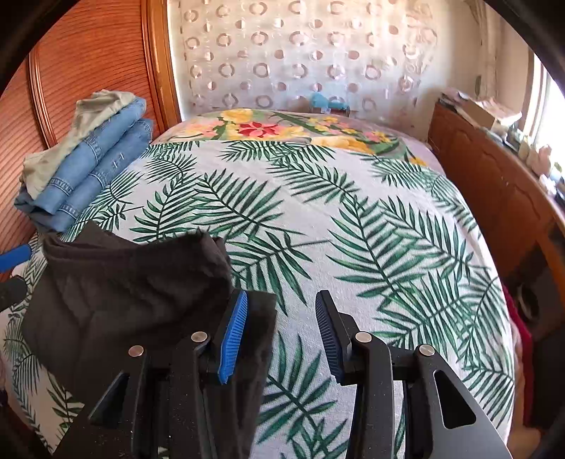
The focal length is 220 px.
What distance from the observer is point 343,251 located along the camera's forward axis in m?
0.181

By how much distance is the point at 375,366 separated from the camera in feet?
0.212

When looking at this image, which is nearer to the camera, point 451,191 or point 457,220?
point 457,220

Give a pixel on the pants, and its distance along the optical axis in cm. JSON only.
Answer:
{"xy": [124, 290], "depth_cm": 12.8}

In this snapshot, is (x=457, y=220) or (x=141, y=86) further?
(x=141, y=86)

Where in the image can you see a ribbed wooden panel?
(88, 64)

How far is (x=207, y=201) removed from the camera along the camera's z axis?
0.732ft

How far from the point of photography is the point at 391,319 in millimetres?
138

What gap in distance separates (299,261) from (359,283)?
50 millimetres

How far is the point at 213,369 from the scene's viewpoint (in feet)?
0.207

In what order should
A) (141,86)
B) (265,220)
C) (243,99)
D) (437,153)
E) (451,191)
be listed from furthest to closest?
1. (243,99)
2. (437,153)
3. (141,86)
4. (451,191)
5. (265,220)

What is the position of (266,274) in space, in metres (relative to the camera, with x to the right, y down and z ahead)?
(-0.012, 0.025, 0.165)

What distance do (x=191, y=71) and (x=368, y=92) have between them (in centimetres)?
161.6

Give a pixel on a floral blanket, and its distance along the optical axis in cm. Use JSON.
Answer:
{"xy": [283, 131], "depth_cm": 101.0}

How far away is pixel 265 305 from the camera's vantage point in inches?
5.50

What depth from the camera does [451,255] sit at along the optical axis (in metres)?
0.173

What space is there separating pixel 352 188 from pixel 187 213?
0.186 m

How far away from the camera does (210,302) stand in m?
0.134

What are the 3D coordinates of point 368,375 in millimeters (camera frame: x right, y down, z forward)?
(30, 46, 61)

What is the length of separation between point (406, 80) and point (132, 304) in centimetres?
211.1
